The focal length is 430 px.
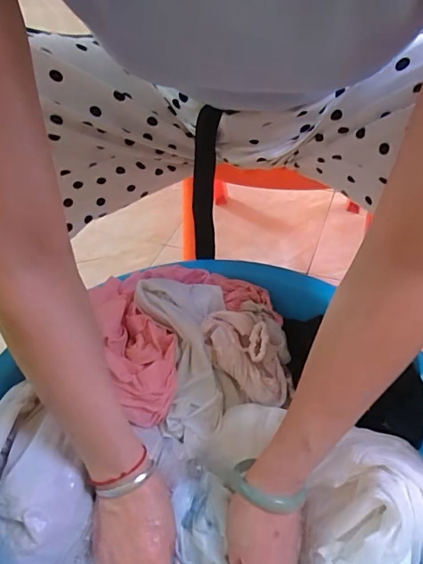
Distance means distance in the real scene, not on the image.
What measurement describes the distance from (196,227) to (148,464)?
0.300 metres

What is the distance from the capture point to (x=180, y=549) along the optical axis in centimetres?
41.3

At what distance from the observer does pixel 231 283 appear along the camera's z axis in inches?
22.62

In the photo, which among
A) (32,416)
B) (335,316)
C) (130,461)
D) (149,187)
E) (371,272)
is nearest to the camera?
(371,272)

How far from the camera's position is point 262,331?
50.1 centimetres

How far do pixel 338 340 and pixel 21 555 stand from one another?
0.319 metres

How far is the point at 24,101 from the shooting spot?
26.9 centimetres

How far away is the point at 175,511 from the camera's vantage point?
423 mm

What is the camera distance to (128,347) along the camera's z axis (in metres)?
0.474

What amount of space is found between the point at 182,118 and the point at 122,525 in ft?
1.406

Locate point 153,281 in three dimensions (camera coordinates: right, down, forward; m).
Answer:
(-0.069, -0.001, 0.517)

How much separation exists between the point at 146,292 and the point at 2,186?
24.3 centimetres

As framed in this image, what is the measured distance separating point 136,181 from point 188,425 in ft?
0.978

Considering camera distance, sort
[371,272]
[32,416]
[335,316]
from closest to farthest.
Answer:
[371,272]
[335,316]
[32,416]

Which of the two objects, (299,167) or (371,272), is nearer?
(371,272)

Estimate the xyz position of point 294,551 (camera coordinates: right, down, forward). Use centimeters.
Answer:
(7.3, 23.6, 38.1)

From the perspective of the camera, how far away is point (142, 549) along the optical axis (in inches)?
15.31

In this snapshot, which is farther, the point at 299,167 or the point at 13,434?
the point at 299,167

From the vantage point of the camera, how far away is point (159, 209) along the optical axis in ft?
3.298

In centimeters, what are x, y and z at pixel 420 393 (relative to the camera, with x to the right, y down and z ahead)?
(21.5, 11.5, 44.6)

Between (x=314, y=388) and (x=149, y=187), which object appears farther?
(x=149, y=187)

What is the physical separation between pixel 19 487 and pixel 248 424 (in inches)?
8.78

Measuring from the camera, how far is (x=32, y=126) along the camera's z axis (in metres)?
0.278
